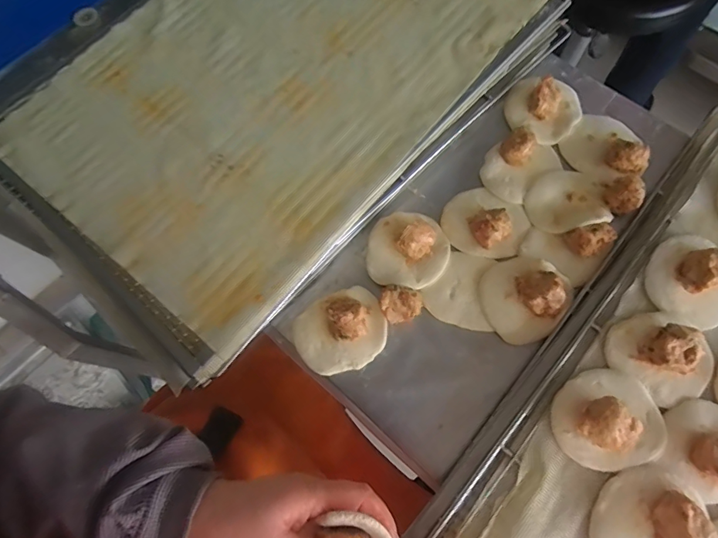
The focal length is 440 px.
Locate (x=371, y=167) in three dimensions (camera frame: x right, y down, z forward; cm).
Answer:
(1.3, -10.7, 46.6)

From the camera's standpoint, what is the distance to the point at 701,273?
0.413 metres

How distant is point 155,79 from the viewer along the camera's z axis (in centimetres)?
50.2

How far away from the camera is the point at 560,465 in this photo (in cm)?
39.4

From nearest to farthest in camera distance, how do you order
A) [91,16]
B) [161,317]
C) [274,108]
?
[161,317]
[274,108]
[91,16]

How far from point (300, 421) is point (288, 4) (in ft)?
1.740

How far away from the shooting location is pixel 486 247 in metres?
0.475

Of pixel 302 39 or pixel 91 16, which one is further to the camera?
pixel 91 16

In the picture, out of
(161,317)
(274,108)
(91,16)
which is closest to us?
(161,317)

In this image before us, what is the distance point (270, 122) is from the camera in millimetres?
484

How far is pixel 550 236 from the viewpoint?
1.607 feet

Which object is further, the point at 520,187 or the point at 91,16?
the point at 91,16

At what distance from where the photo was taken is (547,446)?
401mm

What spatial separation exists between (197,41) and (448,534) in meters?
0.582

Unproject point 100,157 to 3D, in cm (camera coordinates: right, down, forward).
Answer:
(-28.0, -12.1, 48.1)

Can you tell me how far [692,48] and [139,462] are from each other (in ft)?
6.025

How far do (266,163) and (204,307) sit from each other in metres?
0.163

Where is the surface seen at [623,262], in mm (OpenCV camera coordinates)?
(274, -7, 460)

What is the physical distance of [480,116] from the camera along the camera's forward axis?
526mm

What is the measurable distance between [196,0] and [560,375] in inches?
23.18

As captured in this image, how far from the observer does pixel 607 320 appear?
1.413 ft

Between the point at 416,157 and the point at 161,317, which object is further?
the point at 416,157

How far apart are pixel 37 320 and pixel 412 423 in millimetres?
687
